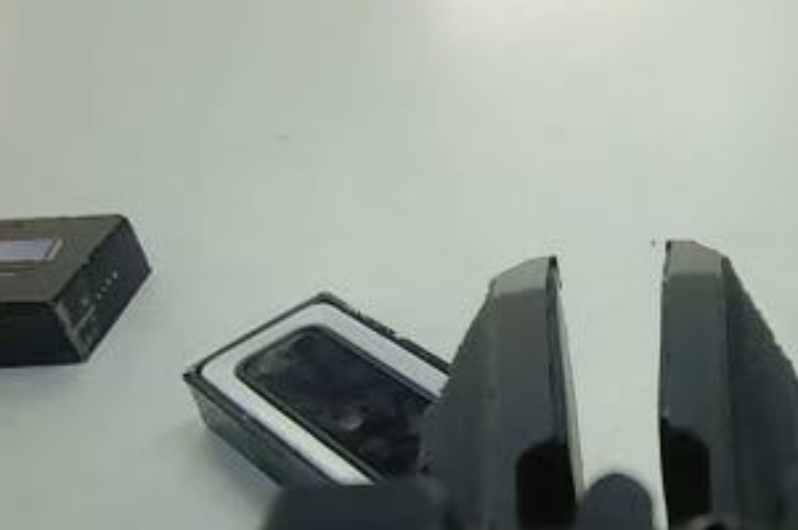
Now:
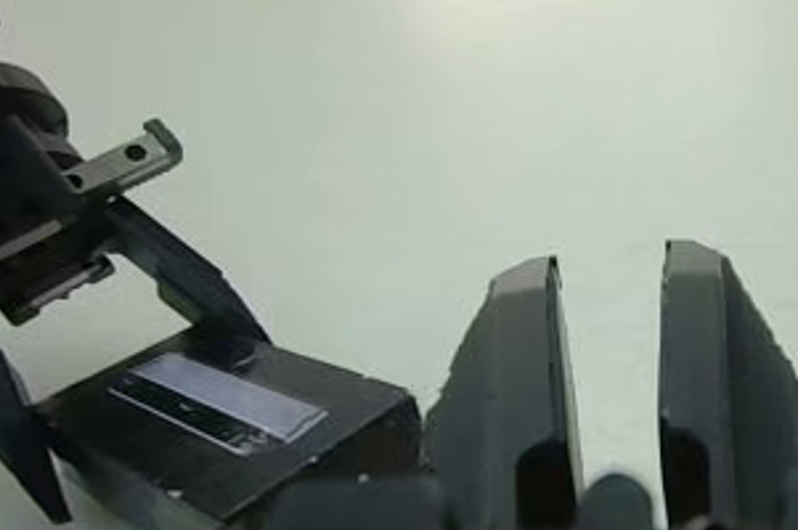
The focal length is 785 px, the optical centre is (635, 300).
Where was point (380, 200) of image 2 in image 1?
[474, 173]
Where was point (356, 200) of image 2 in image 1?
[450, 171]
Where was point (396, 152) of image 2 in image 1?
[486, 129]
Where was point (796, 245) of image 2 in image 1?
out of view
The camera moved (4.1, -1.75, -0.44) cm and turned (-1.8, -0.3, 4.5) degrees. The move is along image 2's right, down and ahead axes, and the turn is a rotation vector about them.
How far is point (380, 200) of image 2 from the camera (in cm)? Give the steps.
In image 1: (474, 173)
Lens distortion: small
Without the rotation = (474, 173) rotated by (1.8, 0.3, -4.5) degrees = (467, 161)
Disparity in x = 467 - 380 = 87 px
Pixels from centre = 467 - 635 = -168 px
Depth = (focal length * move right - pixels from centre * move ahead) / disparity = (785 * 4.1 - (-168) * (-0.44)) / 87 = (3218.5 - 73.92) / 87 = 3144.58 / 87 = 36.1 cm
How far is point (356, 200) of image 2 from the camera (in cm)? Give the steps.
In image 1: (450, 171)
Lens distortion: small
Without the rotation = (450, 171) rotated by (1.8, 0.3, -4.5) degrees = (443, 161)
Disparity in x = 443 - 356 = 87 px
Pixels from centre = 443 - 635 = -192 px
Depth = (focal length * move right - pixels from centre * move ahead) / disparity = (785 * 4.1 - (-192) * (-0.44)) / 87 = (3218.5 - 84.48) / 87 = 3134.02 / 87 = 36.0 cm
